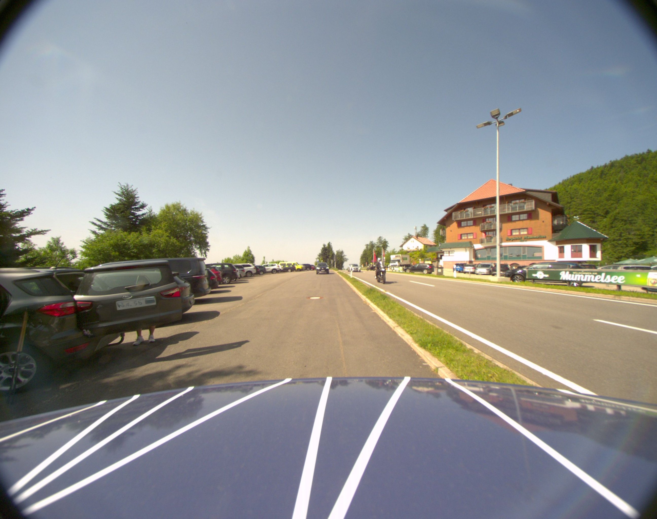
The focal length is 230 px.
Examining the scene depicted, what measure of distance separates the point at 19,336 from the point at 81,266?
65.8 feet

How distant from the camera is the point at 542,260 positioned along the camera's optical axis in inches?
1692

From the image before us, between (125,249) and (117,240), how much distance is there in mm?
980

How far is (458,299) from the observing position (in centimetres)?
937

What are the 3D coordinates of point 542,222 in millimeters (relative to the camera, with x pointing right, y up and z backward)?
(39501, 7265, -42923)

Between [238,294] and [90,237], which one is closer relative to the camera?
[238,294]

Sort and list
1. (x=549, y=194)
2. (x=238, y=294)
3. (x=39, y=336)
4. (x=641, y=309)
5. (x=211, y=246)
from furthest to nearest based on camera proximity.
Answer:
1. (x=549, y=194)
2. (x=211, y=246)
3. (x=238, y=294)
4. (x=641, y=309)
5. (x=39, y=336)

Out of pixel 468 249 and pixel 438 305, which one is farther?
pixel 468 249

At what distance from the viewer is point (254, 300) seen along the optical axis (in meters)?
10.6

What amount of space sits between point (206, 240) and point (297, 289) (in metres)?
17.9

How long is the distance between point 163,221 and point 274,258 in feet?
120

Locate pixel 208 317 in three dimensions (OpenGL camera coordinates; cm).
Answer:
(-386, -175, -736)

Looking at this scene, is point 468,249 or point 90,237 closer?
point 90,237

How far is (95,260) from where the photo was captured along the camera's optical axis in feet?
54.0

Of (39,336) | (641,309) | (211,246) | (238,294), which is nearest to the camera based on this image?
(39,336)

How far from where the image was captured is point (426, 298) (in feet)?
32.1

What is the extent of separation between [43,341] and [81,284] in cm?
83

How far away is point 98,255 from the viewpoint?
55.8 ft

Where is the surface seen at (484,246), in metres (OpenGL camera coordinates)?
(33.19, 3.33, -49.51)

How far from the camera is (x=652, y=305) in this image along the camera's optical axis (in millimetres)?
7112

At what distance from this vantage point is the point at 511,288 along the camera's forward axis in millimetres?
12546

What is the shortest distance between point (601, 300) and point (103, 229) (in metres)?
33.4

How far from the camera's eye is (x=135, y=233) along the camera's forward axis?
19.2 m
